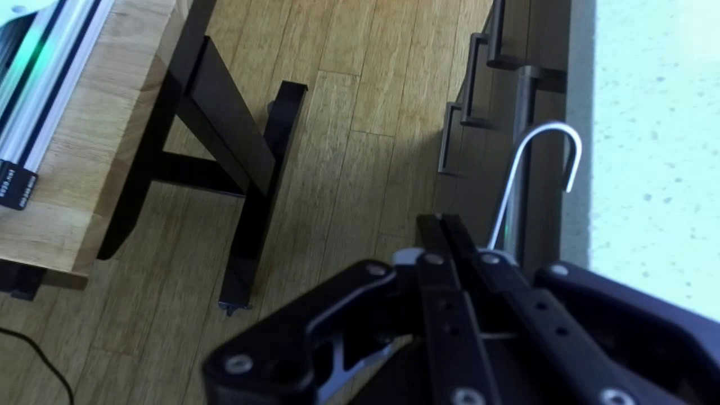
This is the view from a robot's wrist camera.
Query: Say how far the surface at <217, 45> is from the surface at <68, 102>. Report lengths in m.
Result: 0.928 m
Query: Tell me how far into the scene the surface at <131, 250> sits, measured from the camera. Report lengths in m.
Result: 1.130 m
Query: please estimate depth for the surface at <588, 216>
Report lengths in m.
Result: 0.218 m
